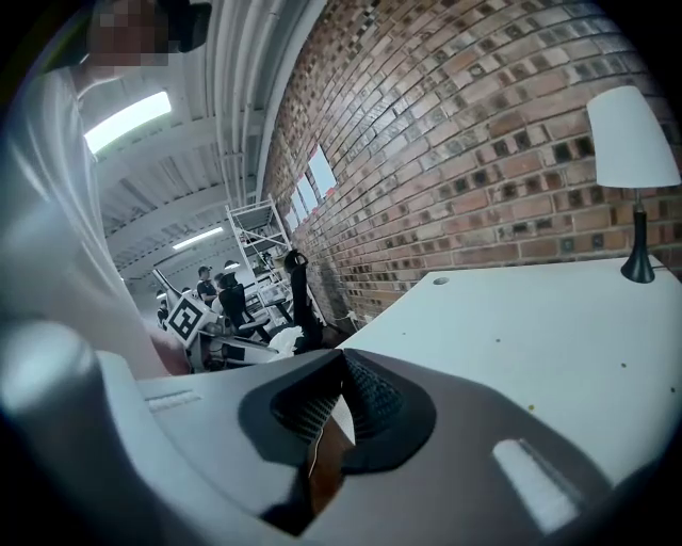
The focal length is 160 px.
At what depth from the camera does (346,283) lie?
1.291m

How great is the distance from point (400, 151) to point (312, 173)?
72.2 centimetres

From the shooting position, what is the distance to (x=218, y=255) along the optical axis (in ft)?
12.249

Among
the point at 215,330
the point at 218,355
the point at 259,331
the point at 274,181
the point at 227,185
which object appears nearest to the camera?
the point at 218,355

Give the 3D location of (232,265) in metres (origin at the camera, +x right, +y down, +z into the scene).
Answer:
(-3.048, -0.159, 3.931)

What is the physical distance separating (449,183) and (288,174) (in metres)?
1.437

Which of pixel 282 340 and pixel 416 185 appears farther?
pixel 416 185

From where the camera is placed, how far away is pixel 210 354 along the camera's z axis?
0.185 meters

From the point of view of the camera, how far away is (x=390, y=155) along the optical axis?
56.2 cm

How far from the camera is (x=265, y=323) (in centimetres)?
101.2

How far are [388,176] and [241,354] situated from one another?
2.498ft

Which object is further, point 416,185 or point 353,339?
point 416,185

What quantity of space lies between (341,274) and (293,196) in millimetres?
915

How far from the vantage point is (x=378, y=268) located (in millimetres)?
913

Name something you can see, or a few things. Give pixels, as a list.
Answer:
- white-shaded lamp (631, 140)
- white table (533, 331)

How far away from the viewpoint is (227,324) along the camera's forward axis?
255 mm

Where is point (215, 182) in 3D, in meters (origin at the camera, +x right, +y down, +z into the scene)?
(-2.411, -1.667, 2.338)

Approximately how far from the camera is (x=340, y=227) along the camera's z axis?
3.461ft
